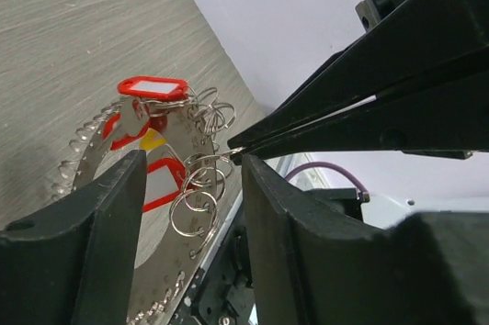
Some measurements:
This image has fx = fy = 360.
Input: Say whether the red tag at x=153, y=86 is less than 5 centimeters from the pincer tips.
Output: no
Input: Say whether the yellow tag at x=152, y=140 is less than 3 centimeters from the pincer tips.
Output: no
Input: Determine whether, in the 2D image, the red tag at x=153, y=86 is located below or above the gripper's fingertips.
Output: above
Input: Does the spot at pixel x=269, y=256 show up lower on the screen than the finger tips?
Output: yes
